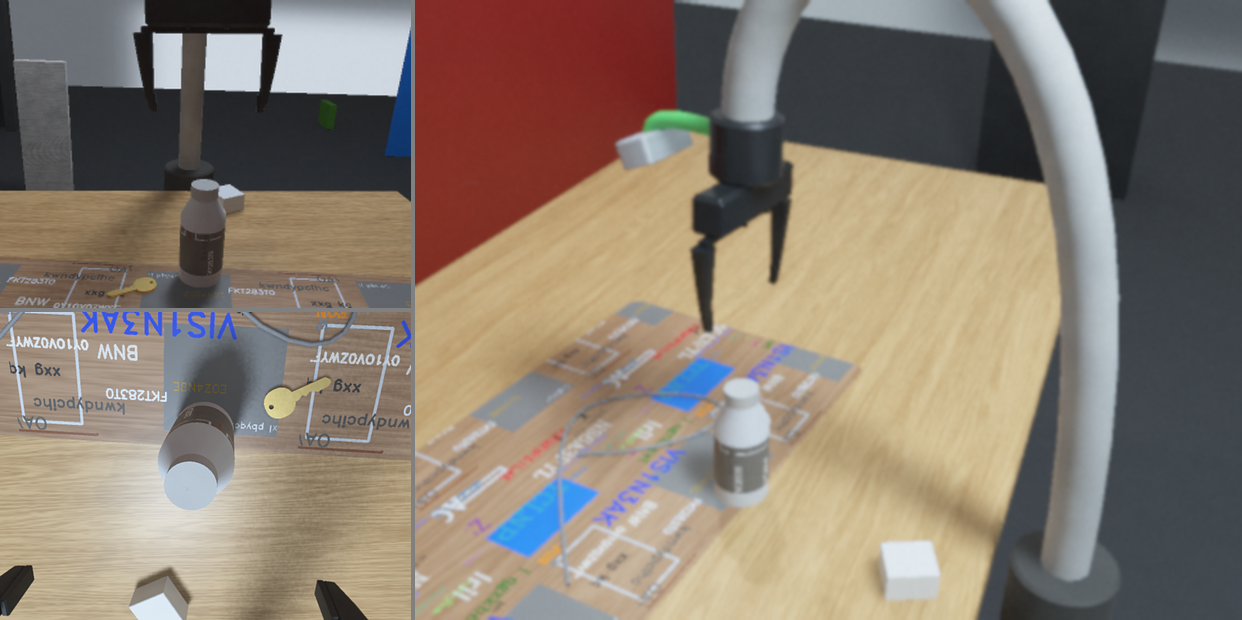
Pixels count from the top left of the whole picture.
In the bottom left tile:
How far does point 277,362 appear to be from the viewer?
0.285 m

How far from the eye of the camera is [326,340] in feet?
0.898

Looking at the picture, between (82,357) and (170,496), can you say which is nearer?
(170,496)

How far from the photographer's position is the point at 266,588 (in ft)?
1.195

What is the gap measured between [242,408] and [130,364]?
97 millimetres

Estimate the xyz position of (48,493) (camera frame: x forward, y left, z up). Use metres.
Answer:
(0.341, 0.146, -0.025)

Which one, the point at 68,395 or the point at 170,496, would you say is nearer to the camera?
the point at 170,496

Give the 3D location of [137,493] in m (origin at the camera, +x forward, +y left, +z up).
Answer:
(0.335, 0.063, -0.026)

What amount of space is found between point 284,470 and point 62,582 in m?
0.253

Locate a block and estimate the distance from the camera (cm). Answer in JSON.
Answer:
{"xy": [158, 601], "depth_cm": 34.6}

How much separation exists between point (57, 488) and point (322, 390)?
24.8cm

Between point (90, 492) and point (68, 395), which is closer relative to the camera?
point (68, 395)

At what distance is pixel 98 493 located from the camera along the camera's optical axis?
1.107ft

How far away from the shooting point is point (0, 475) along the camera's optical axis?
1.107 feet

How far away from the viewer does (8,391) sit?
0.307 meters

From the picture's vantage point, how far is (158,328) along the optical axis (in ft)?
0.923

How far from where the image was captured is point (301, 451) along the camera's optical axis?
310 millimetres

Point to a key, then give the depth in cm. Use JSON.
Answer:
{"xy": [289, 398], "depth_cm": 29.1}

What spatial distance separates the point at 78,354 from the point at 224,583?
250 mm

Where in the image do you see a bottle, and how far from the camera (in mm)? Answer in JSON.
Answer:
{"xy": [197, 456], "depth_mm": 208}
